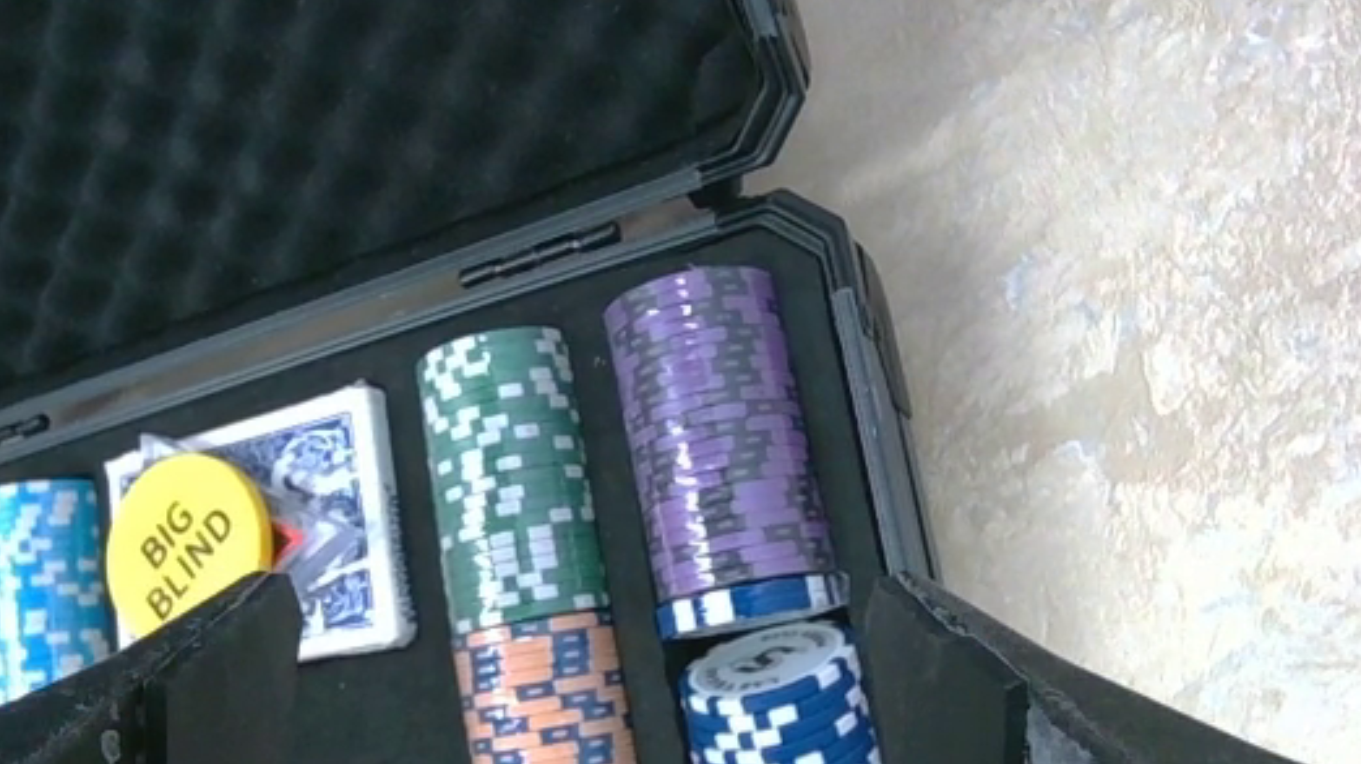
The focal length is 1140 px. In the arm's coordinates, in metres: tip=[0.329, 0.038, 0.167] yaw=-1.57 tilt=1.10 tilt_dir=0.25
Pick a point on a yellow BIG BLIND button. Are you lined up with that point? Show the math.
Yellow BIG BLIND button: at (194, 528)
Where the gripper would land if it went straight down: (772, 613)
Gap right in the image ≈ -0.143 m
Gap up in the image ≈ 0.022 m
Image right, in the arm's axes = (cos(yaw), sin(yaw)) = (cos(-1.57), sin(-1.57)) = (0.001, -1.000)
Image up, in the arm's axes = (-sin(yaw), cos(yaw)) = (1.000, 0.001)
Move = gap right · image right + gap up · image up = -0.143 · (0.001, -1.000) + 0.022 · (1.000, 0.001) = (0.022, 0.143) m
Target = tip + move = (0.329, 0.038) + (0.022, 0.143) = (0.351, 0.181) m
Distance to move = √(0.022² + 0.143²) = 0.145 m
Lined up (within 0.02 m)? 0.145 ≥ 0.02, so no
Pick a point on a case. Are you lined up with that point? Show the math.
Case: at (79, 134)
Where the gripper would land if it went straight down: (772, 613)
Gap right in the image ≈ -0.183 m
Gap up in the image ≈ 0.129 m
Image right, in the arm's axes = (cos(yaw), sin(yaw)) = (cos(-1.57), sin(-1.57)) = (0.001, -1.000)
Image up, in the arm's axes = (-sin(yaw), cos(yaw)) = (1.000, 0.001)
Move = gap right · image right + gap up · image up = -0.183 · (0.001, -1.000) + 0.129 · (1.000, 0.001) = (0.129, 0.183) m
Target = tip + move = (0.329, 0.038) + (0.129, 0.183) = (0.458, 0.221) m
Distance to move = √(0.129² + 0.183²) = 0.224 m
Lined up (within 0.02 m)? 0.224 ≥ 0.02, so no
